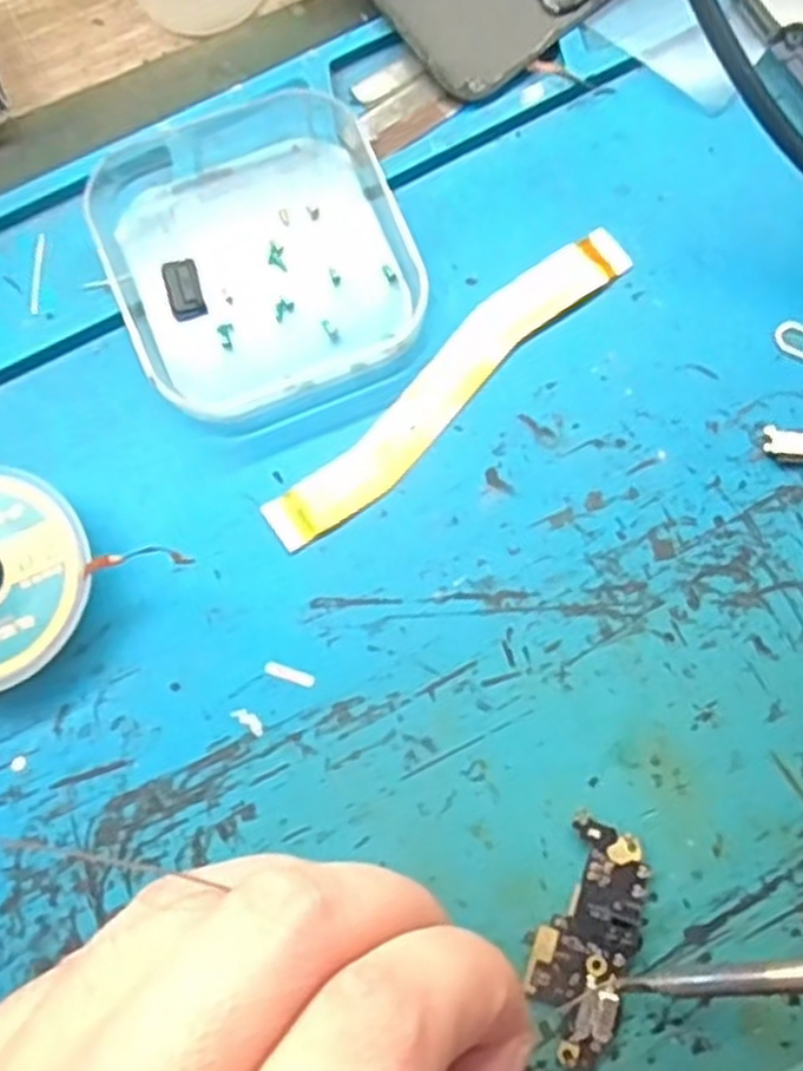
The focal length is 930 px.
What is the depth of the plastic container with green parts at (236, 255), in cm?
21.0
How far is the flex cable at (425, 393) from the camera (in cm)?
20.7
